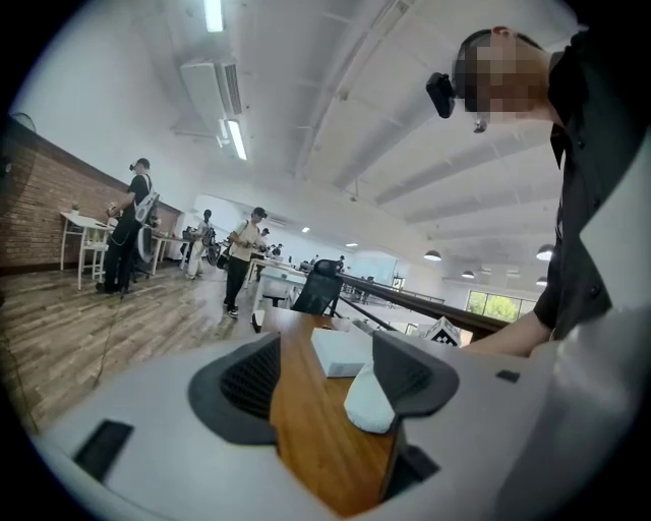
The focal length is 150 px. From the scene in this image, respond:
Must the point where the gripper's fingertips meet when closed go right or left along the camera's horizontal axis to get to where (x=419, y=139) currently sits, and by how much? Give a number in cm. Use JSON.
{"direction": "right", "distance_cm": 166.0}

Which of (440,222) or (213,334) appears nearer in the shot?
(213,334)

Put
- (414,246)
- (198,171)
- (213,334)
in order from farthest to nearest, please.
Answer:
1. (414,246)
2. (198,171)
3. (213,334)

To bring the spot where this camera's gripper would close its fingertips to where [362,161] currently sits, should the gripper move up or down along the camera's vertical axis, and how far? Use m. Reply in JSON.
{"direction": "up", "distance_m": 2.190}

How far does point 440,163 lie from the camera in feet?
7.855

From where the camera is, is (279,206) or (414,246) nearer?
(279,206)

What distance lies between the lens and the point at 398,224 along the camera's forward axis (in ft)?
16.227

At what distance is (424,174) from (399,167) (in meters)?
0.633

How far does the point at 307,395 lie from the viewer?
29.8cm

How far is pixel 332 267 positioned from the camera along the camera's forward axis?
144.1cm

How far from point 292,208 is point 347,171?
1.753 meters

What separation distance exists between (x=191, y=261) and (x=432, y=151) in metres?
5.304

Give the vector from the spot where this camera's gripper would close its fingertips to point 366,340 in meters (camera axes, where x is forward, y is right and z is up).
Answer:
(0.363, 0.131, -0.235)

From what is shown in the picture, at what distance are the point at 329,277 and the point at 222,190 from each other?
3956mm

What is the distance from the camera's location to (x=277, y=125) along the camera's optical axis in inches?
90.65

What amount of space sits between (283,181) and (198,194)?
2.421 m

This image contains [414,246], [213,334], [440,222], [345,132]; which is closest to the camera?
[213,334]

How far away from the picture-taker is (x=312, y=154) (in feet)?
9.368

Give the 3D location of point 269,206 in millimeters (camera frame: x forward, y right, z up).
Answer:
(3878, -1536, 1349)

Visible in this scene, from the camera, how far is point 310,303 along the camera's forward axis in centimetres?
142.2

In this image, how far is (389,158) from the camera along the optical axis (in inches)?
100.41

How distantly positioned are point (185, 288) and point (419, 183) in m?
5.314

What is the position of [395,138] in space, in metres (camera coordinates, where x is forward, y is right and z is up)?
(2.140, 1.206, 2.043)

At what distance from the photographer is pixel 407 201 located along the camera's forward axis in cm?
404.3

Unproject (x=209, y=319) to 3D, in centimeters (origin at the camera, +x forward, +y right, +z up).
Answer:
(157.8, -148.3, -80.3)

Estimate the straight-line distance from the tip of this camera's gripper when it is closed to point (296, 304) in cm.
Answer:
152.8

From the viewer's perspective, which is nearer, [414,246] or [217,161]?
[217,161]
